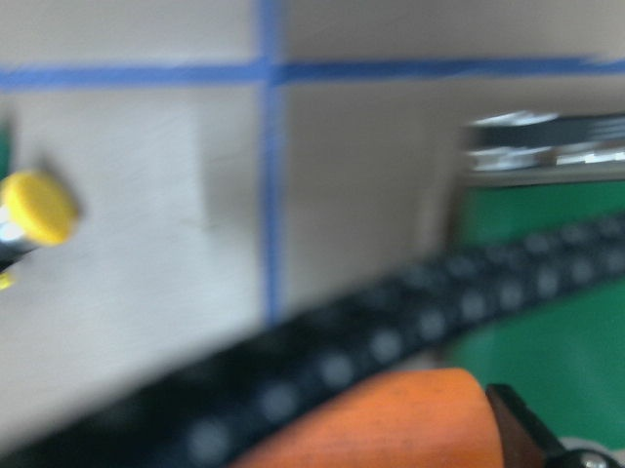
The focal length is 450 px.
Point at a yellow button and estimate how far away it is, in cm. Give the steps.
Location: (37, 204)
Edge pixels: (19, 225), (60, 185)
Span in pixels = √((60 - 19)² + (225 - 185)²) = 57 px
Real span ≈ 3.0 cm
Distance from the camera = focal length · real span / span in pixels = 450 · 3.0 / 57 = 23.7 cm
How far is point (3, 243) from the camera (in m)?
0.242
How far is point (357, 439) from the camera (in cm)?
12.7
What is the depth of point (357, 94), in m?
0.256
